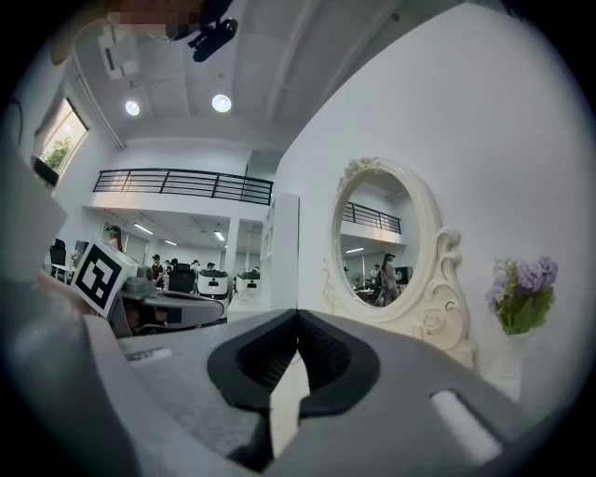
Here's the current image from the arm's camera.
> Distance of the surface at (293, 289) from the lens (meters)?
1.232
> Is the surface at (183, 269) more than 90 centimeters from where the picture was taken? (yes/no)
yes
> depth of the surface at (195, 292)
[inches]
80.4
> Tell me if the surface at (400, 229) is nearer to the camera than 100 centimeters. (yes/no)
yes
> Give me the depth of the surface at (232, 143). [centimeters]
396.2
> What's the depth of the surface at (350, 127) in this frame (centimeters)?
71.4
